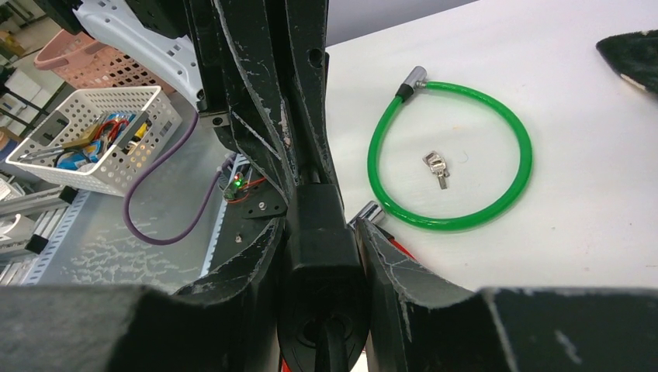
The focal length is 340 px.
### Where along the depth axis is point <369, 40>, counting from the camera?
roughly 23.9 inches

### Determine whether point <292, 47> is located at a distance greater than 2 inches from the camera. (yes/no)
yes

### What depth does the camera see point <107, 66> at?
roughly 27.4 inches

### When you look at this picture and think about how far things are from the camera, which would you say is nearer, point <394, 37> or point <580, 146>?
point <580, 146>

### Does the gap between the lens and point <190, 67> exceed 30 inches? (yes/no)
no

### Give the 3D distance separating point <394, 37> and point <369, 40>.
roughly 1.8 inches

